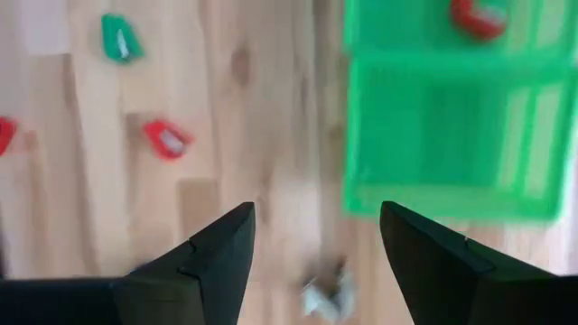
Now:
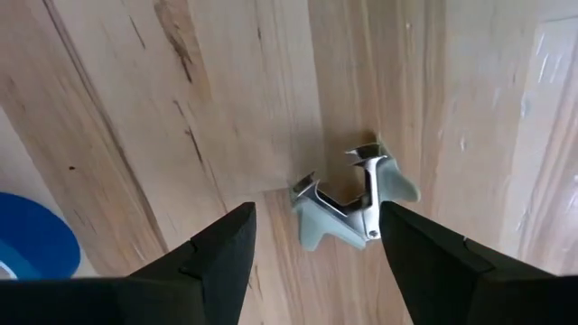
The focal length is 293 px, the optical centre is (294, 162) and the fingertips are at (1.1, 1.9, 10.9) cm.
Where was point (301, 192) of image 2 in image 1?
[307, 286]
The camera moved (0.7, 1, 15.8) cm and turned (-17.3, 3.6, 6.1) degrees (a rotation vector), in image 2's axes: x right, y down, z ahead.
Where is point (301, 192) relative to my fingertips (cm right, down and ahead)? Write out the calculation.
Match in image 1: (307, 286)
Lens distortion: small
Without the rotation = (307, 286) rotated by (17.3, -3.6, -6.1) degrees = (296, 190)
Disparity in x = 296 − 301 = -5 px, too small to triangulate
Depth ≈ 13.2 cm
Right of the camera = (x − centre x) × depth / focal length = (301 − 294) × 13.2 / 293 = 0.3 cm
Down from the camera = (y − centre y) × depth / focal length = (192 − 162) × 13.2 / 293 = 1.4 cm
Offset = (right, down, depth) − fingertips = (0.3, 1.4, 13.2) − (1.1, 1.9, 10.9) = (-0.8, -0.5, 2.3) cm
Between the fingers? no
